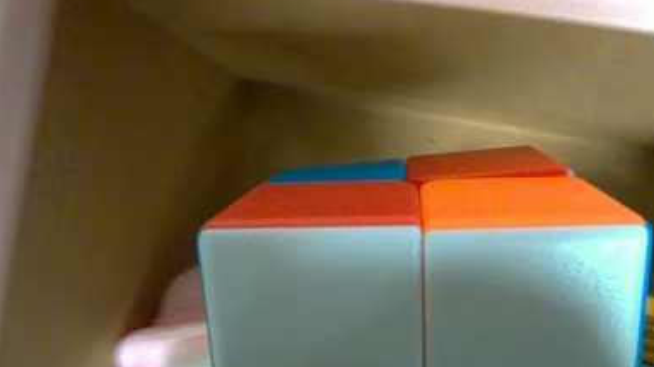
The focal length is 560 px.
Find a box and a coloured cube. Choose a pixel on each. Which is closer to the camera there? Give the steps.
Box: at (204, 60), depth: about 16.4 cm
Coloured cube: at (537, 244), depth: about 5.9 cm
Compare the depths: 5.9 < 16.4
Closer: coloured cube
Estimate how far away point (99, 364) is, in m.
0.145
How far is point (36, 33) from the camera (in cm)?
10.7
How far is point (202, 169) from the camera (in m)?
0.176
